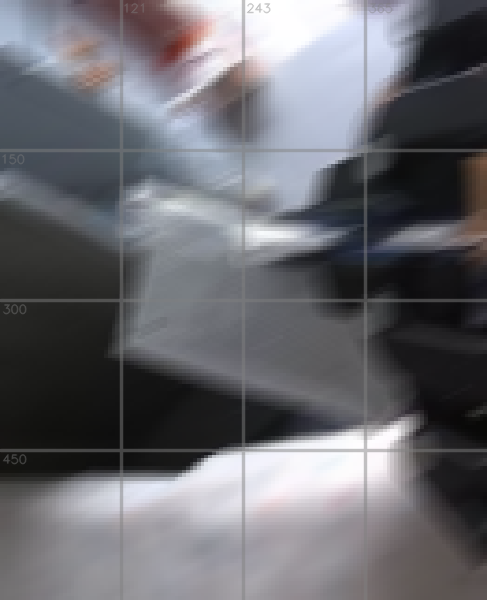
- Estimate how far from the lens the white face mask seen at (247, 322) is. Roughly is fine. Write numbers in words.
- One hundred thirty millimetres
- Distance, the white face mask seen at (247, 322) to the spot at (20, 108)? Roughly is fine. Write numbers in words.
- Nine hundred millimetres
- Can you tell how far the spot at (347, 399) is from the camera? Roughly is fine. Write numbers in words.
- One hundred forty-two millimetres
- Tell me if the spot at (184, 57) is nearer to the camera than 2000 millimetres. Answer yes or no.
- Yes
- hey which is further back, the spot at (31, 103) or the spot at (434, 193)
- The spot at (31, 103)
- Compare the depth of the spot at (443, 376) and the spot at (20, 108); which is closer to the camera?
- The spot at (443, 376)
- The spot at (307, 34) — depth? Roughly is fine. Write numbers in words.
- One thousand seventy millimetres
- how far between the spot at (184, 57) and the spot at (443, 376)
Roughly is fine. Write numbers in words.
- One thousand three hundred thirty-seven millimetres
